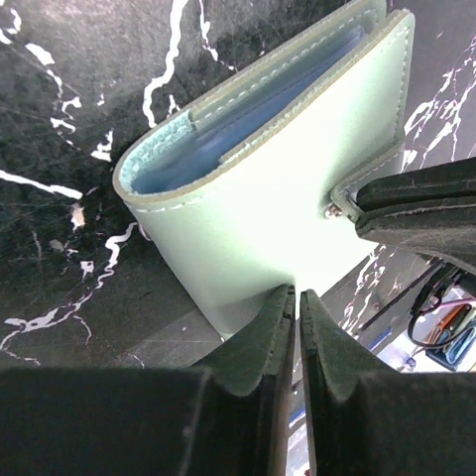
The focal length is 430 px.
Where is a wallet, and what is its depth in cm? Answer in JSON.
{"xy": [240, 178], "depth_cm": 8.8}
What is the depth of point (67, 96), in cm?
6.8
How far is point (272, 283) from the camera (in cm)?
13.5
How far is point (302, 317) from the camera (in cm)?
11.9
